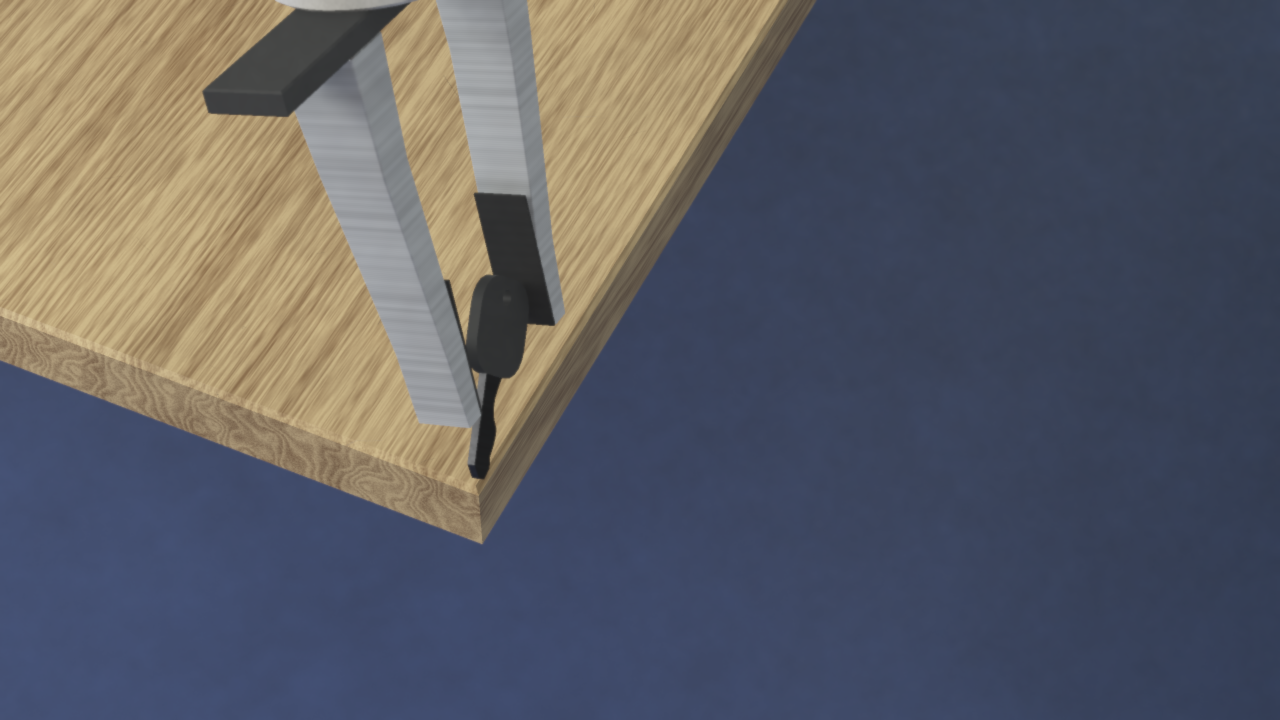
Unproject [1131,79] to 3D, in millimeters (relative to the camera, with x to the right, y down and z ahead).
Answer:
(340, -194, 1919)

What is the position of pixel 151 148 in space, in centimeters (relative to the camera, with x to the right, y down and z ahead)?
(-16.7, -7.3, 95.0)

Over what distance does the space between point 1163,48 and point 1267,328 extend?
259 mm

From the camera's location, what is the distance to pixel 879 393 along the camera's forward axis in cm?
174.1

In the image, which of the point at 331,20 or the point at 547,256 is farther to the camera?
the point at 547,256

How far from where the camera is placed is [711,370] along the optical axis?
1753 millimetres

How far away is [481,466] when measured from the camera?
672 mm

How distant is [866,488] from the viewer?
66.66 inches

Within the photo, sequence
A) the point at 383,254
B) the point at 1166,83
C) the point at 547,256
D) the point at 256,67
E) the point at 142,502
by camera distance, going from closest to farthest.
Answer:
the point at 256,67 < the point at 383,254 < the point at 547,256 < the point at 142,502 < the point at 1166,83

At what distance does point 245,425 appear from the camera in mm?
888

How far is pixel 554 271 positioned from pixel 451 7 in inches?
2.85

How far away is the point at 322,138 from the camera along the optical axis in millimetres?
608

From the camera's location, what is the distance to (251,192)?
0.937m

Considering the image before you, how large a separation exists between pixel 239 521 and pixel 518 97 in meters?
1.052

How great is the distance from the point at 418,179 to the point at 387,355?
0.078m

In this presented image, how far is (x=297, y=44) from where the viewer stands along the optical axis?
1.925 feet

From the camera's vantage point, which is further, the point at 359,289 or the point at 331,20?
the point at 359,289

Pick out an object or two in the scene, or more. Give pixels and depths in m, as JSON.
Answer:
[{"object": "key", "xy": [493, 354], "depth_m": 0.672}]
